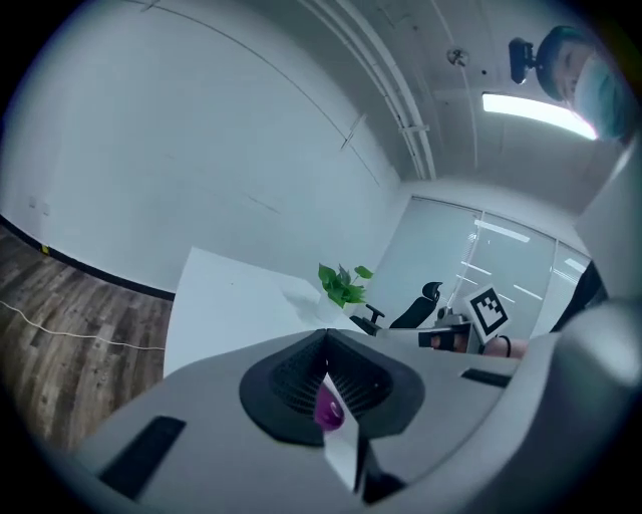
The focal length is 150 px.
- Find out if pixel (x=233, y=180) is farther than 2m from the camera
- No.
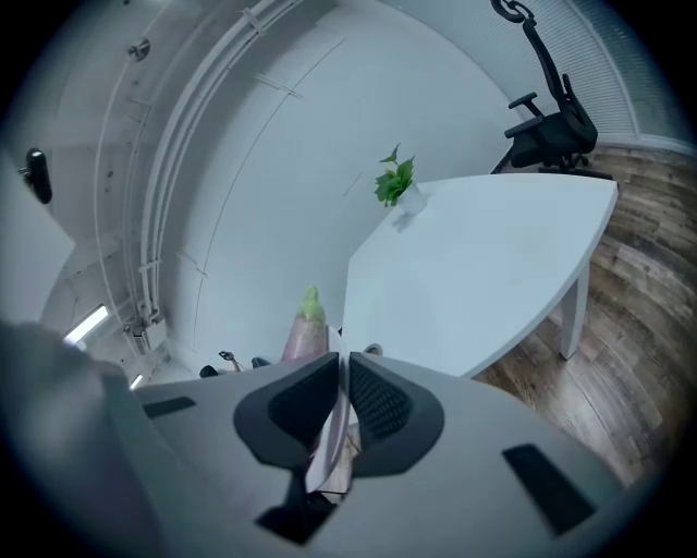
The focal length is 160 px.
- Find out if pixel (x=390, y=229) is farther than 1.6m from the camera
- No.
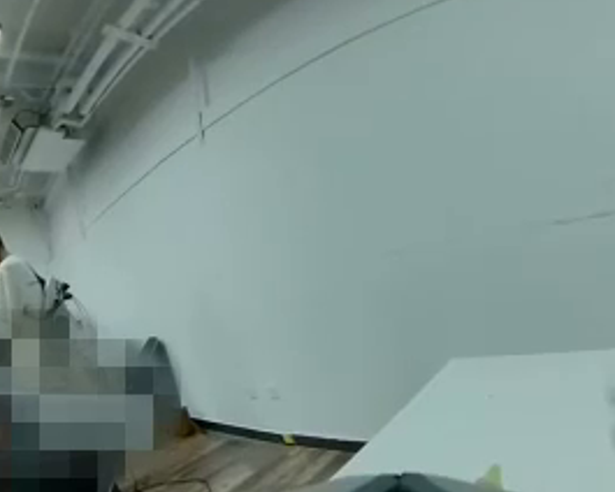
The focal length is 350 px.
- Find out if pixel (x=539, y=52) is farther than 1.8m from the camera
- No.
